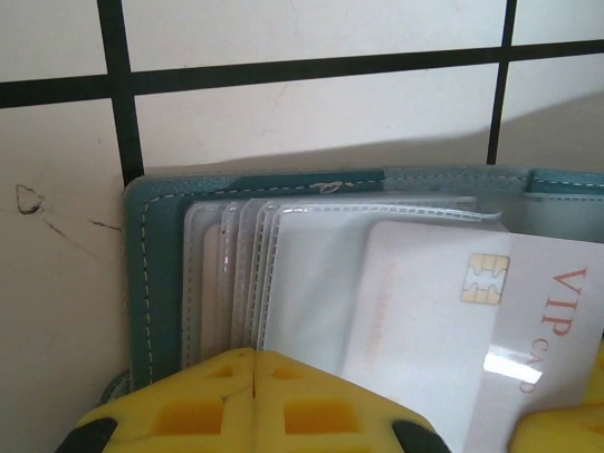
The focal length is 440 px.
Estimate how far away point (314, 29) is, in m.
0.089
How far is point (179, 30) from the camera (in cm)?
7.8
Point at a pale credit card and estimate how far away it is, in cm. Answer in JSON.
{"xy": [476, 328], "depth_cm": 10.0}
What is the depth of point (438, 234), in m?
0.097
